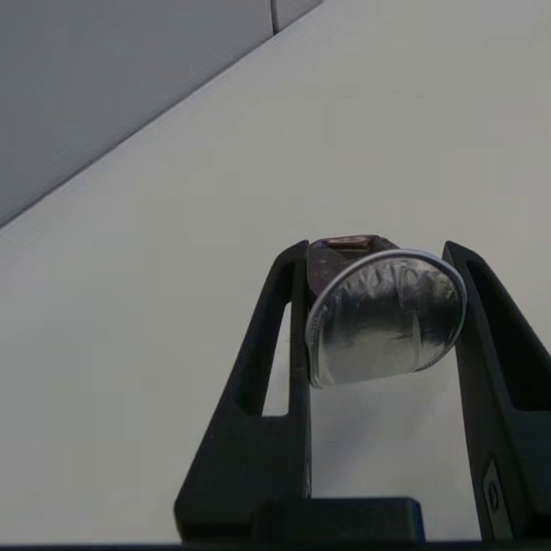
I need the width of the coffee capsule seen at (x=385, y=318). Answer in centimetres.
Roughly 3.2 centimetres.

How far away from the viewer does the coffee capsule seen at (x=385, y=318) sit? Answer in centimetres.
Maybe 9.8 centimetres.

